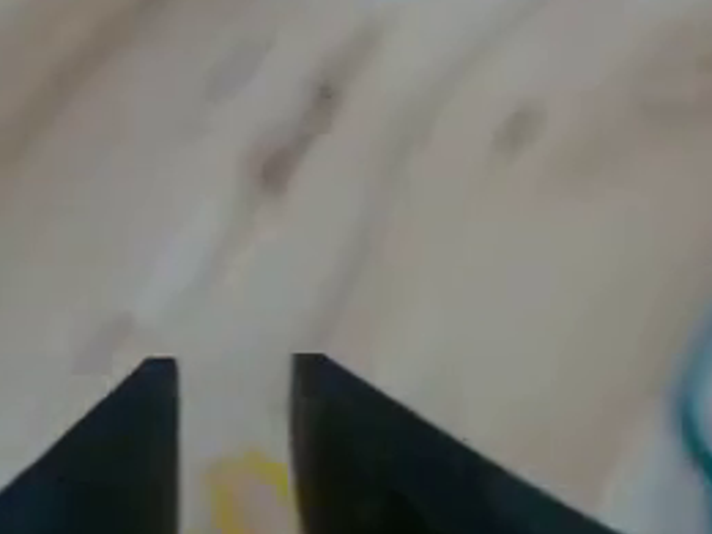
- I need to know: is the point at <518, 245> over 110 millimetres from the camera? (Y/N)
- Y
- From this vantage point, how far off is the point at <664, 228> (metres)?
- 0.181 metres
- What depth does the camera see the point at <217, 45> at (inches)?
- 7.4 inches
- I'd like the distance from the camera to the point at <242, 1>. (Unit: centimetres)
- 19.3 centimetres
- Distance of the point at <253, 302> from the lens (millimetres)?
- 168 millimetres
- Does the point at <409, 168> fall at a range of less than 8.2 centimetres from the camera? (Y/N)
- N
